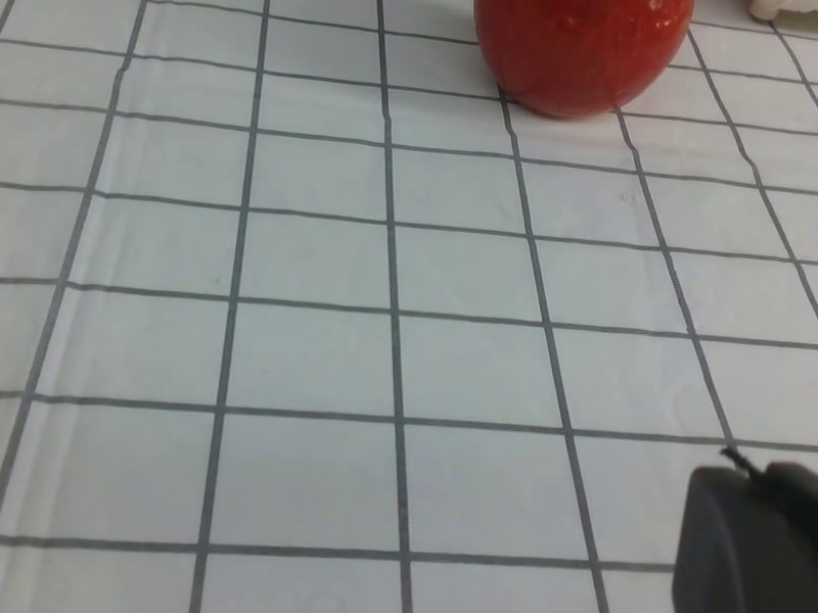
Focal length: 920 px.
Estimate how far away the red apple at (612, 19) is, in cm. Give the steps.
Actual size ≈ 7.7 cm
Edge pixels: (474, 19), (690, 19)
Size in pixels = 690 − 474 = 216 px
Distance = focal length × actual size ÷ size in pixels = 920 × 7.7 ÷ 216 = 32.8 cm
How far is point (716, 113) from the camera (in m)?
0.39
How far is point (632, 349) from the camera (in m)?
0.28
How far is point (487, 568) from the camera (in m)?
0.22
